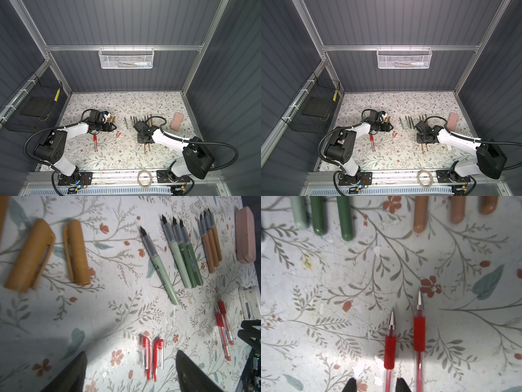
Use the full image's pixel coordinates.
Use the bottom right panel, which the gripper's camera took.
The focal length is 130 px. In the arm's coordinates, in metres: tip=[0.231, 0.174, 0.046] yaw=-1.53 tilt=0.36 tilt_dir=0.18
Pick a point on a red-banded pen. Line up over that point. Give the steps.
Red-banded pen: pixel (389, 350)
Going straight down, the gripper lands at: (381, 358)
Error right in the picture ≈ 0.007 m
Error up in the picture ≈ 0.012 m
Picture right, in the arm's axes = (cos(yaw), sin(yaw)) = (cos(-1.53), sin(-1.53)) = (0.041, -0.999)
Picture up, in the arm's axes = (-sin(yaw), cos(yaw)) = (0.999, 0.041)
Move = error right × picture right + error up × picture up = 0.007 × (0.041, -0.999) + 0.012 × (0.999, 0.041) = (0.012, -0.007) m
New position = tip + move = (0.231, 0.174) + (0.012, -0.007) = (0.243, 0.167) m
Length of the move = √(0.012² + (-0.007)²) = 0.014 m
Lined up before the move (within 0.02 m)? 0.014 < 0.02, so yes
